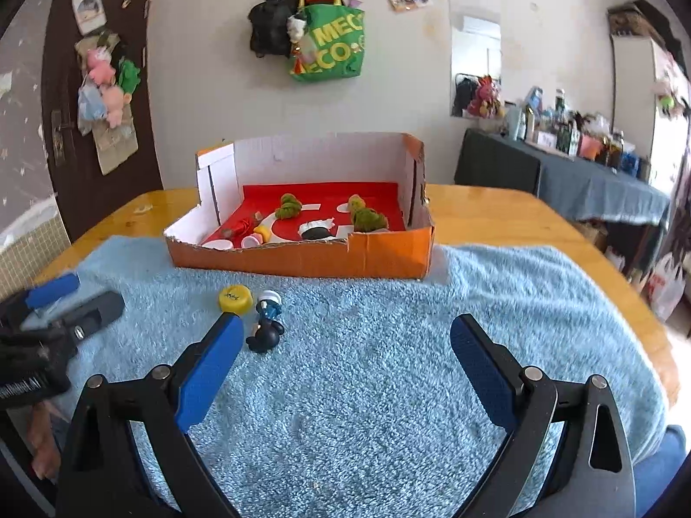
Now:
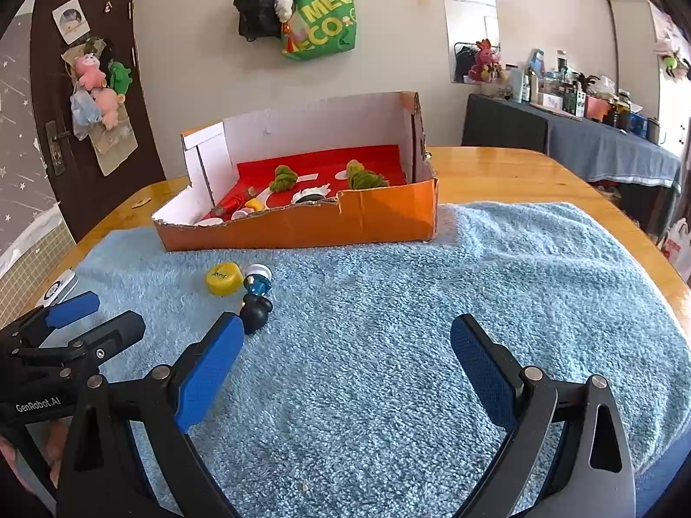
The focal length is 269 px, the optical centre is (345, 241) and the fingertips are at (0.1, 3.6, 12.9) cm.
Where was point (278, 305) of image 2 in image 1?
[287, 329]
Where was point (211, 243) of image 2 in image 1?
[222, 265]
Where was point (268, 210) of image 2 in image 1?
[281, 242]
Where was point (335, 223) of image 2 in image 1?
[342, 260]
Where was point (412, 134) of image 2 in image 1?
[413, 179]
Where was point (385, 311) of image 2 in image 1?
[383, 340]
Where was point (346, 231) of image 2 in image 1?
[349, 266]
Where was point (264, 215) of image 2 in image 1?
[277, 248]
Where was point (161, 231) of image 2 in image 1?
[172, 247]
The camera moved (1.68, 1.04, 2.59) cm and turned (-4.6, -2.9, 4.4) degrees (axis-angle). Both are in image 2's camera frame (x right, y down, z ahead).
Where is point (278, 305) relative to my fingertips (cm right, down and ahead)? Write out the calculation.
In image 1: (287, 329)
Lens distortion: small
Without the rotation = (287, 329) rotated by (4.6, 2.9, -4.4) degrees = (308, 309)
Disparity in x = 308 − 278 = 30 px
Pixels from centre = 308 − 345 = -37 px
Depth = (focal length × move right − pixels from centre × move ahead) / disparity = (269 × 1.68 − (-37) × 2.59) / 30 = (451.92 − (-95.83)) / 30 = 547.75 / 30 = 18.3 cm
Right of the camera ≈ -4.7 cm
Down from the camera ≈ 4.6 cm
From the fingertips = (right, down, depth) − fingertips = (-4.7, 4.6, 18.3) − (0.1, 3.6, 12.9) = (-4.8, 1.0, 5.4) cm
Between the fingers? no
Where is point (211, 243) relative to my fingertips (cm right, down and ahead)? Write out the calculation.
In image 1: (222, 265)
Lens distortion: too large to triangulate
Depth ≈ 23.0 cm
Right of the camera ≈ -12.5 cm
Down from the camera ≈ 0.2 cm
From the fingertips = (right, down, depth) − fingertips = (-12.5, 0.2, 23.0) − (0.1, 3.6, 12.9) = (-12.6, -3.4, 10.1) cm
Between the fingers? no
